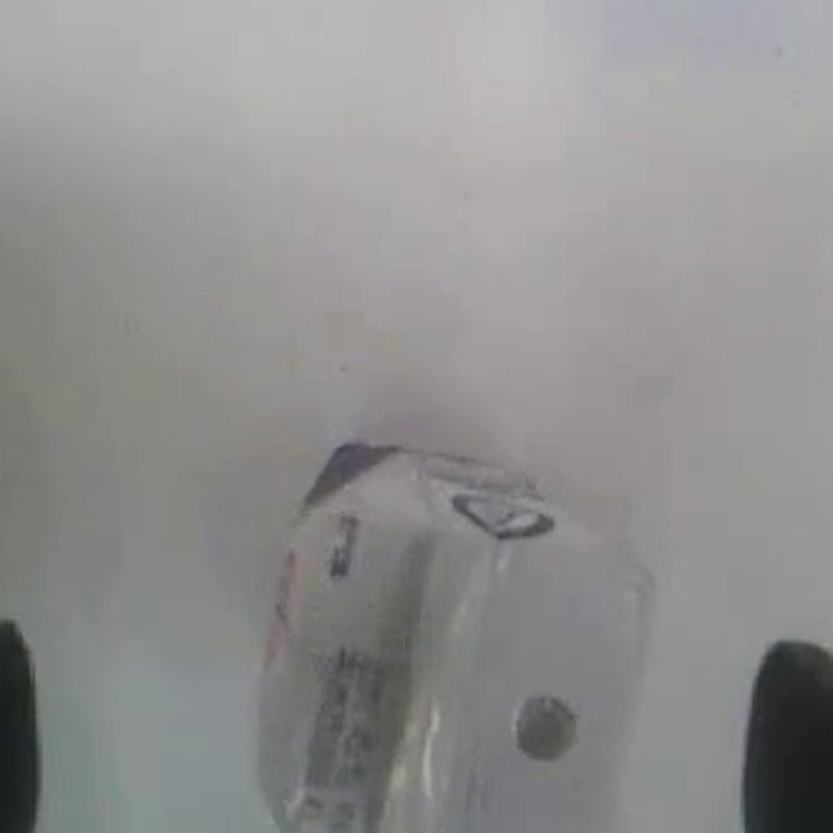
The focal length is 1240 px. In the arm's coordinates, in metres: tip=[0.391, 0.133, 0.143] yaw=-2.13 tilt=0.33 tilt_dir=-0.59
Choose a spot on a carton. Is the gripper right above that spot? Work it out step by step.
Carton: pixel (454, 675)
Where the gripper would land: (390, 675)
Error right in the image ≈ 0.008 m
Error up in the image ≈ 0.000 m
Image right, in the arm's axes = (cos(yaw), sin(yaw)) = (cos(-2.13), sin(-2.13)) = (-0.531, -0.848)
Image up, in the arm's axes = (-sin(yaw), cos(yaw)) = (0.848, -0.531)
Move = error right × image right + error up × image up = 0.008 × (-0.531, -0.848) + 0.000 × (0.848, -0.531) = (-0.004, -0.007) m
Target = tip + move = (0.391, 0.133) + (-0.004, -0.007) = (0.387, 0.126) m
Distance to move = √((-0.004)² + (-0.007)²) = 0.008 m
Lined up (within 0.02 m)? 0.008 < 0.02, so yes
